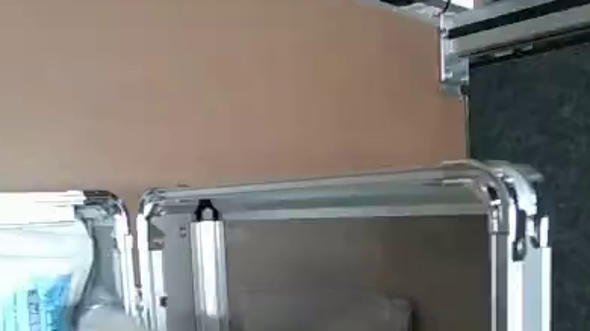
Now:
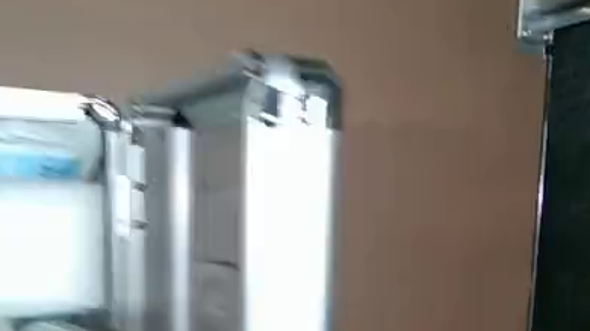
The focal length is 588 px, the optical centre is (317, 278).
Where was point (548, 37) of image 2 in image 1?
[464, 78]
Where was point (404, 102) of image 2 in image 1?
[353, 151]
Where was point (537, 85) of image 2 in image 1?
[459, 125]
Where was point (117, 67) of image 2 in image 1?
[54, 134]
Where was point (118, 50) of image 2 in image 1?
[55, 113]
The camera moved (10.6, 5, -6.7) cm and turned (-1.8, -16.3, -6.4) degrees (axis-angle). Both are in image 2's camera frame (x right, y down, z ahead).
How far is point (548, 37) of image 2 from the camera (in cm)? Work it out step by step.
Match in image 1: (464, 78)
Lens distortion: small
Without the rotation = (464, 78) rotated by (1.8, 16.3, 6.4) degrees = (691, 60)
Shift in x = 691 - 548 = 143 px
Pixels from centre = 691 - 317 = 374 px
Depth = (focal length * move right - pixels from centre * move ahead) / shift = (588 * 10.6 - 374 * (-6.7)) / 143 = (6232.8 - (-2505.8)) / 143 = 8738.6 / 143 = 61.1 cm
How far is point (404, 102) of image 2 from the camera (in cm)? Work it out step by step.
Match in image 1: (353, 151)
Lens distortion: small
Without the rotation = (353, 151) rotated by (1.8, 16.3, 6.4) degrees = (546, 138)
Shift in x = 546 - 404 = 142 px
Pixels from centre = 546 - 317 = 229 px
Depth = (focal length * move right - pixels from centre * move ahead) / shift = (588 * 10.6 - 229 * (-6.7)) / 142 = (6232.8 - (-1534.3)) / 142 = 7767.1 / 142 = 54.7 cm
